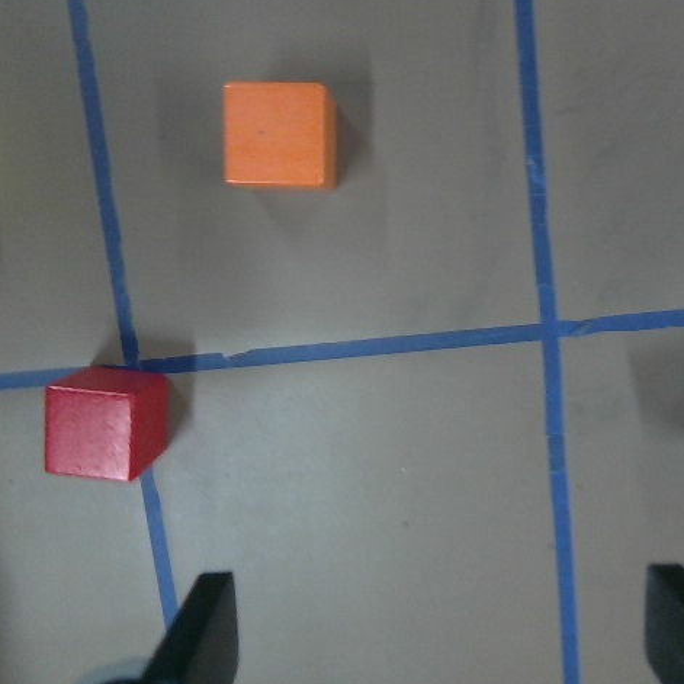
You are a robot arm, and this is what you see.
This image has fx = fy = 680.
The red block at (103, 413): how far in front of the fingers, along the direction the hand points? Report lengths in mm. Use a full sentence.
Counting only the direction the gripper points, the red block at (103, 413) is ahead of the jaw tips by 195 millimetres.

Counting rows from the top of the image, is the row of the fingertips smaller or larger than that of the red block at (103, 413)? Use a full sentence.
The row number is larger for the fingertips.

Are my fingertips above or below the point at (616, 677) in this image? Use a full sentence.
In the image, the fingertips are above the point at (616, 677).

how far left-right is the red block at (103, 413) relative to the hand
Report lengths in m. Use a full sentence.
Compared with the fingertips, the red block at (103, 413) sits off to the side by 0.161 metres left.

